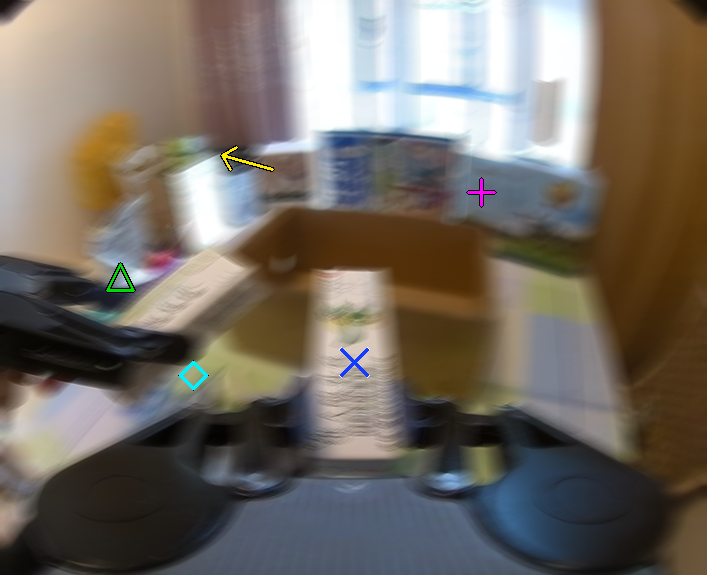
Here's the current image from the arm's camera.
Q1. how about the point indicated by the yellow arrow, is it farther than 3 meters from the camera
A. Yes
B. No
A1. B

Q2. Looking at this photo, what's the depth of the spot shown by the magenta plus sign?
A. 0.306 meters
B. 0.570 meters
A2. B

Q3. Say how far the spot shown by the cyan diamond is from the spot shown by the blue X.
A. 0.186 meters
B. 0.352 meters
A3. B

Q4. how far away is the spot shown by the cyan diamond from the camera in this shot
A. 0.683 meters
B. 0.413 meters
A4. B

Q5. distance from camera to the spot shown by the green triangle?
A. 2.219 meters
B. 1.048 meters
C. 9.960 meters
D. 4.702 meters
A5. B

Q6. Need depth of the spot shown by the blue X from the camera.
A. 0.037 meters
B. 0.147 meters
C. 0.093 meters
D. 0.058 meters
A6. B

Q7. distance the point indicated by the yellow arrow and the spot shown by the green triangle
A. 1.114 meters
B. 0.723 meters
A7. B

